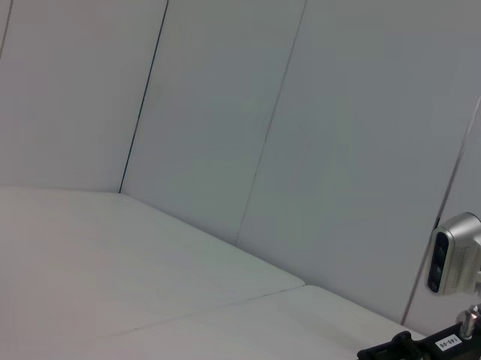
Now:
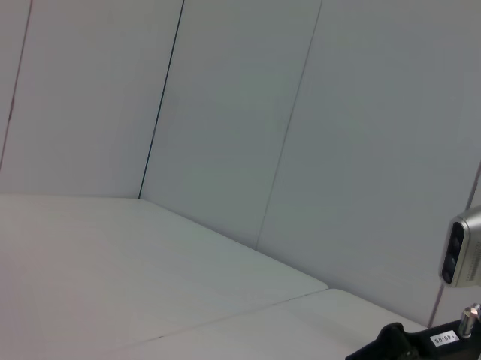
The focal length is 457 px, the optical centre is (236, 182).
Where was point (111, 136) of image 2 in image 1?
[93, 127]
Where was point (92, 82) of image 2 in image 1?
[75, 72]
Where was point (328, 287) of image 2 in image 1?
[305, 283]
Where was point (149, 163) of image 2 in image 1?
[131, 156]
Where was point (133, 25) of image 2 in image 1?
[118, 16]
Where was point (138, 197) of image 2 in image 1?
[119, 191]
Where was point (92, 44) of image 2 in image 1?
[76, 34]
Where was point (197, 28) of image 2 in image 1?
[183, 21]
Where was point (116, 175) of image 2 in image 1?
[97, 167]
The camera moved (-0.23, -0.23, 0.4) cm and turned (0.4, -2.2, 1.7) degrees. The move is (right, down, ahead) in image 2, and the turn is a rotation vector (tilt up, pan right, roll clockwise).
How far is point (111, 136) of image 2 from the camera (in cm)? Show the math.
Same point in image 1: (93, 127)
Lens distortion: small
Without the rotation = (93, 127) rotated by (-0.4, 2.2, -1.7) degrees = (111, 135)
Disparity in y = 135 − 136 = -1 px, too small to triangulate
Estimated depth ≈ 111.1 cm
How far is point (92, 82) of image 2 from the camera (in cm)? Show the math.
Same point in image 1: (75, 72)
Lens distortion: small
Without the rotation = (75, 72) rotated by (-0.4, 2.2, -1.7) degrees = (92, 81)
Disparity in y = 81 − 82 = -1 px, too small to triangulate
Estimated depth ≈ 102.6 cm
